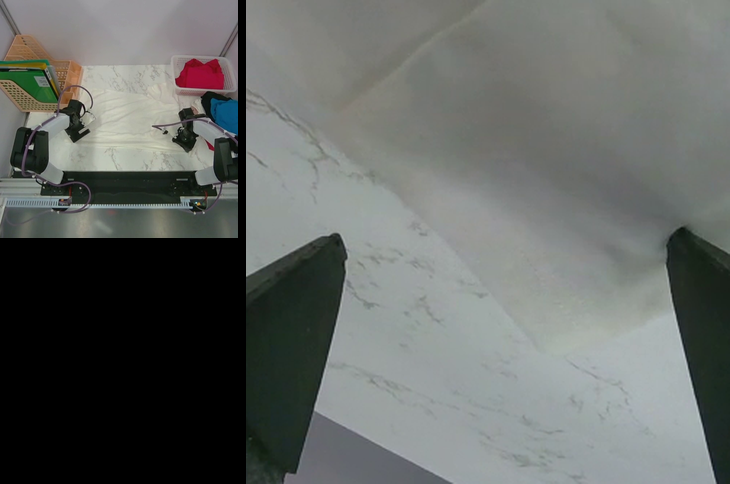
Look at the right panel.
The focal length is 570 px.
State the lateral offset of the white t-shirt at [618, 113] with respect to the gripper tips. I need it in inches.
right 1.0
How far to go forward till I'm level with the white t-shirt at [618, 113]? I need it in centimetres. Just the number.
1.0
